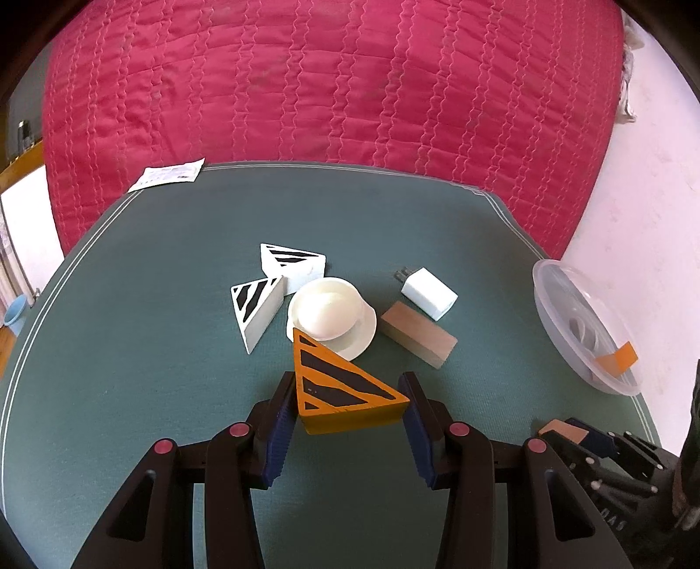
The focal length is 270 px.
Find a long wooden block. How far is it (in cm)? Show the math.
Pixel: (419, 335)
Opposite edges: (385, 312), (448, 355)
Apparent span = √((448 - 385)² + (355 - 312)²) = 76 px
True span ≈ 5.8 cm
Distance from the camera = focal length × true span / apparent span = 270 × 5.8 / 76 = 20.6 cm
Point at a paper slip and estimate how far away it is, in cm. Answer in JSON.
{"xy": [180, 172], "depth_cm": 39.2}
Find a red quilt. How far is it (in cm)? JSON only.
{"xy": [497, 95], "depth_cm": 40.8}
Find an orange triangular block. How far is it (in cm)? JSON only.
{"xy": [339, 398], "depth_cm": 9.8}
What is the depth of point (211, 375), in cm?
16.3
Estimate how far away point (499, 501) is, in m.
0.124
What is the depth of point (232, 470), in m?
0.060
